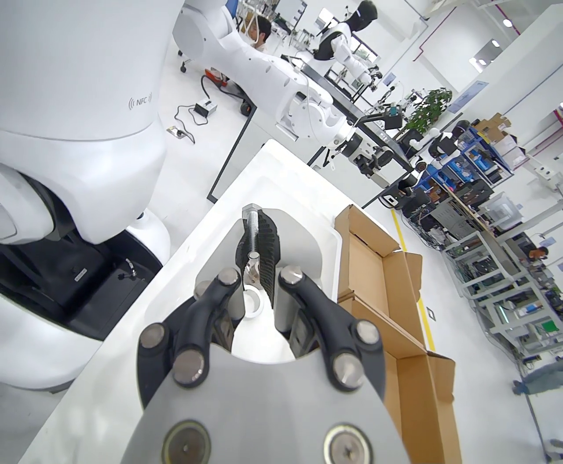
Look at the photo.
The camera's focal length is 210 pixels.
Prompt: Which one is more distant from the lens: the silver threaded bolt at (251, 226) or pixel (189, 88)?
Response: pixel (189, 88)

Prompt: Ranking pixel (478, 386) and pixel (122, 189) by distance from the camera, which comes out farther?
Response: pixel (478, 386)

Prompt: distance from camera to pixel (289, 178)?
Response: 64.2 cm

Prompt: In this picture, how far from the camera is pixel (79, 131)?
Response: 20.5 cm

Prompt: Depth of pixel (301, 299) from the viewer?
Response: 8.0 cm

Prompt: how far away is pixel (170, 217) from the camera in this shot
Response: 117.7 cm

